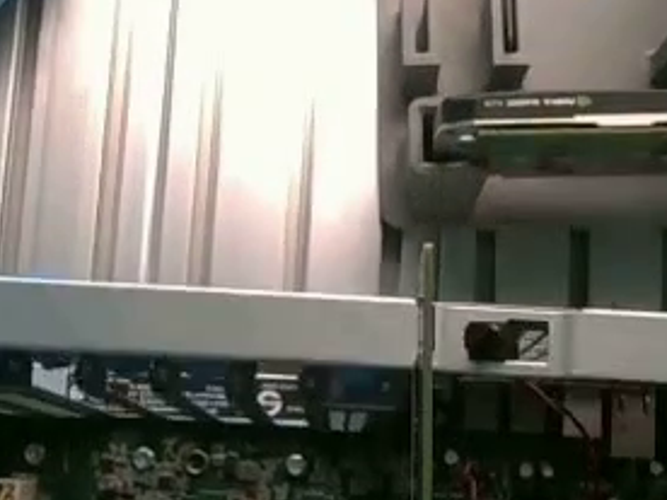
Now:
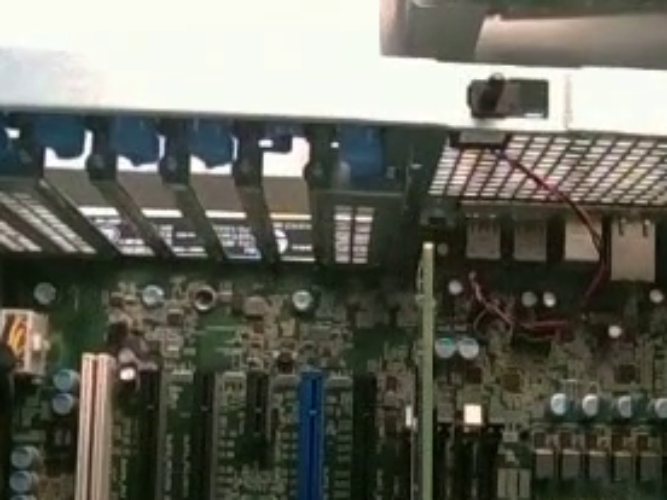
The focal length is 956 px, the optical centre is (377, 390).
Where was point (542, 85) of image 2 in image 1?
[541, 326]
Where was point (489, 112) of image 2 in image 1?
[487, 355]
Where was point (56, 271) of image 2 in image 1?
[46, 432]
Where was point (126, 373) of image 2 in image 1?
out of view
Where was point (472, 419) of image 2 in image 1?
out of view
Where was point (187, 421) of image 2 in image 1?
out of view
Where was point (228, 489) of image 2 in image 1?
out of view
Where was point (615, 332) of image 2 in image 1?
out of view
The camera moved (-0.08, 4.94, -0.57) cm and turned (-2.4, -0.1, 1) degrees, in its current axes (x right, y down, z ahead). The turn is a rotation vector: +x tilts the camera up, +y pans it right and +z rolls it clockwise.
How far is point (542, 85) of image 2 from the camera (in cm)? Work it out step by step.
In image 1: (541, 326)
Lens distortion: small
Corrected for the turn = (541, 326) rotated by (2.4, 0.1, -1) degrees = (542, 283)
Disparity in y = 283 − 85 = 198 px
Pixels from centre = 283 − 390 = -107 px
Depth = (focal length × move down − pixels from centre × move ahead) ÷ disparity = (956 × 4.94 − (-107) × (-0.57)) ÷ 198 = (4722.64 − 60.99) ÷ 198 = 4661.65 ÷ 198 = 23.5 cm
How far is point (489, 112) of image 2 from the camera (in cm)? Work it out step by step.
In image 1: (487, 355)
Lens distortion: small
Corrected for the turn = (487, 355) rotated by (2.4, 0.1, -1) degrees = (488, 313)
Disparity in y = 313 − 112 = 201 px
Pixels from centre = 313 − 390 = -77 px
Depth = (focal length × move down − pixels from centre × move ahead) ÷ disparity = (956 × 4.94 − (-77) × (-0.57)) ÷ 201 = (4722.64 − 43.89) ÷ 201 = 4678.75 ÷ 201 = 23.3 cm
